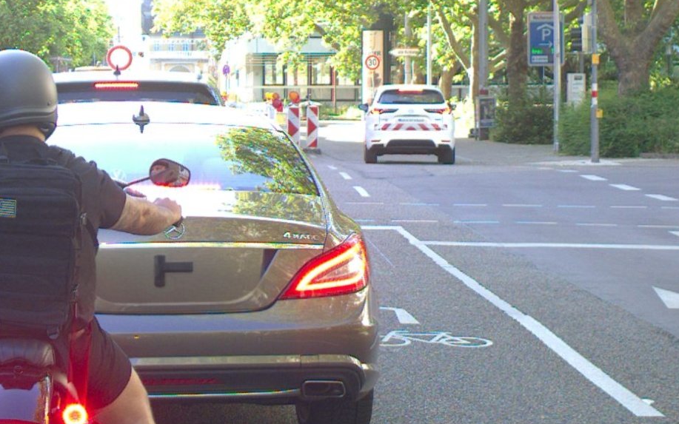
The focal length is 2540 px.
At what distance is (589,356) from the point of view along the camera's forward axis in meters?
14.6

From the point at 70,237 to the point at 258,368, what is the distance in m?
2.69

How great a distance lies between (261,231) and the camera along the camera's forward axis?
9.71m

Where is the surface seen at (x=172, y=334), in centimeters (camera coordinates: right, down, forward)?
(-64, 47, 974)

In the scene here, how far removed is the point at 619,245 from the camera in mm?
25170

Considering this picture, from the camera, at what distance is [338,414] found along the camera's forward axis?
10.5 m

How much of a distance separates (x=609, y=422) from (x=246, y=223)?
8.90 feet

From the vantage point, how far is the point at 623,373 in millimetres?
13868

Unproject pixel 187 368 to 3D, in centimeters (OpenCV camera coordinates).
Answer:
(-57, 58, 956)

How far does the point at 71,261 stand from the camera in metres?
7.07

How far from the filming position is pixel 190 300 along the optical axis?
31.8ft

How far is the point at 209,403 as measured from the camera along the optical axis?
32.4 feet

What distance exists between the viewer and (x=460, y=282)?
65.5 ft

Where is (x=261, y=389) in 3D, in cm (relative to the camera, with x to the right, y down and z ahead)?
(-29, 67, 963)

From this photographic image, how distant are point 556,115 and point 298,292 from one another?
62.6 m

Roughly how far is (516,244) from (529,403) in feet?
41.6
